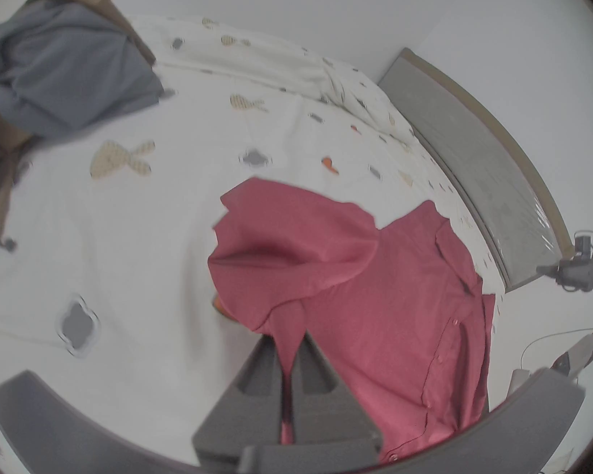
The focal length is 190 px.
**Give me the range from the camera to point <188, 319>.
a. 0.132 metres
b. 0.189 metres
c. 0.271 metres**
a

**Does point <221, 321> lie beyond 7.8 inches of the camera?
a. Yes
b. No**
b

